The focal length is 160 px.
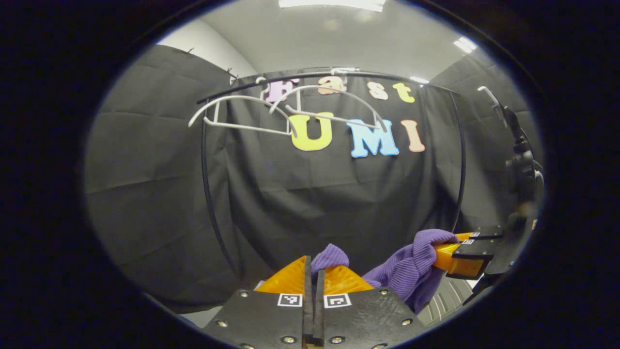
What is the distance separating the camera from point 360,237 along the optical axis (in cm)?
93.9

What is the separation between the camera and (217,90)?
0.920 m

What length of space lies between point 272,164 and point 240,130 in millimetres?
403

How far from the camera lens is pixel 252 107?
3.501 ft

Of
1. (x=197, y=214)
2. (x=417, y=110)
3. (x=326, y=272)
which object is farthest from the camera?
(x=417, y=110)

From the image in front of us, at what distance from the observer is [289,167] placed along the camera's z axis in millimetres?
1013

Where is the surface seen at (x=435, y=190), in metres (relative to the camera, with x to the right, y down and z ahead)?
(0.973, 0.128, 0.918)

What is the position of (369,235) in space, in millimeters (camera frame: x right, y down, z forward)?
(403, 463, 938)

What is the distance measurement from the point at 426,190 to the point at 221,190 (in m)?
1.494

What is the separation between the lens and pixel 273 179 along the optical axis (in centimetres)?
101.2

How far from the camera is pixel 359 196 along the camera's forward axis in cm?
94.0

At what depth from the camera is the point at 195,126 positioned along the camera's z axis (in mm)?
767

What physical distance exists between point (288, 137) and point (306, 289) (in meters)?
1.050

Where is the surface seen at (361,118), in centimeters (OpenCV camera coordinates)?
(36.6, -47.0, 101.0)

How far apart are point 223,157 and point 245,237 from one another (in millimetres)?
683

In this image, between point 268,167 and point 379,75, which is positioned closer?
point 379,75

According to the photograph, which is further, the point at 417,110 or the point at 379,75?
the point at 417,110

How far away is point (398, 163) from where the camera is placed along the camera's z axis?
0.939m

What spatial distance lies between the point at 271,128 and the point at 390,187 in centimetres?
95.9

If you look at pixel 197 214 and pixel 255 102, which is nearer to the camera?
pixel 197 214

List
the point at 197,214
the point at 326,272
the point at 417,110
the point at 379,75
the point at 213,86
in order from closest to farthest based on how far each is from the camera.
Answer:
1. the point at 326,272
2. the point at 379,75
3. the point at 197,214
4. the point at 213,86
5. the point at 417,110

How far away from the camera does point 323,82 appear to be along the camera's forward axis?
1.068 meters

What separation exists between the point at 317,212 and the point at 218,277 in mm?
903
